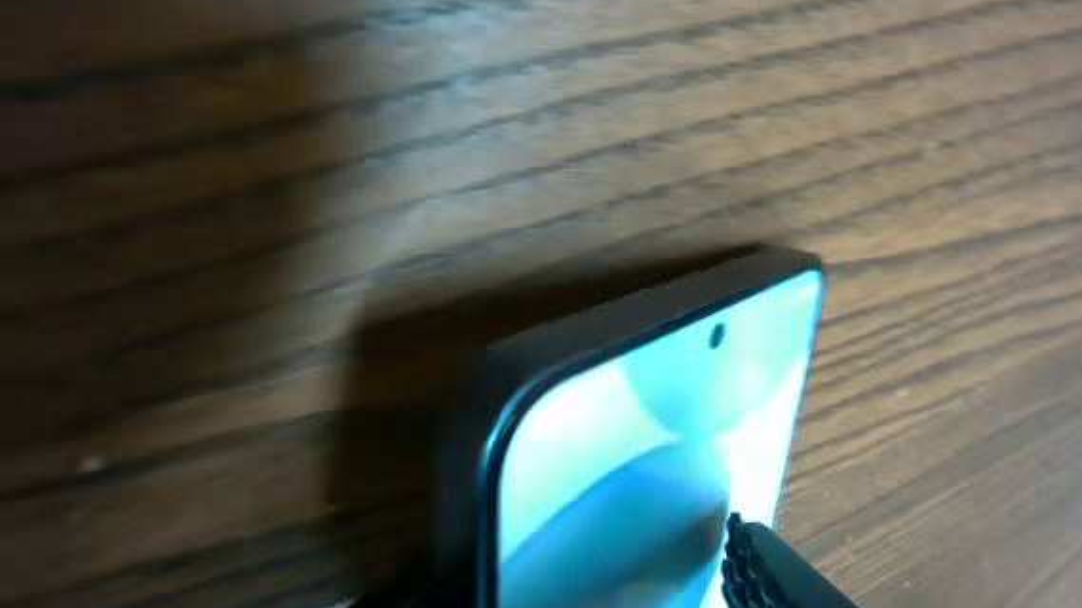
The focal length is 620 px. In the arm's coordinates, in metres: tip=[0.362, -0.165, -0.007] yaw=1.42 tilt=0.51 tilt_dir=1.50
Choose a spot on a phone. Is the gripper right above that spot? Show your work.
Phone: at (618, 437)
Where the gripper would land: (604, 547)
Offset right in the picture ≈ -0.002 m
Offset up in the picture ≈ 0.025 m
Picture right, in the arm's axes = (cos(yaw), sin(yaw)) = (cos(1.42), sin(1.42)) = (0.150, 0.989)
Picture up, in the arm's axes = (-sin(yaw), cos(yaw)) = (-0.989, 0.150)
Move = offset right · picture right + offset up · picture up = -0.002 · (0.150, 0.989) + 0.025 · (-0.989, 0.150) = (-0.025, 0.002) m
Goal = tip + move = (0.362, -0.165) + (-0.025, 0.002) = (0.337, -0.163) m
Length of the move = √((-0.025)² + 0.002²) = 0.025 m
Lined up (within 0.02 m)? 0.025 ≥ 0.02, so no
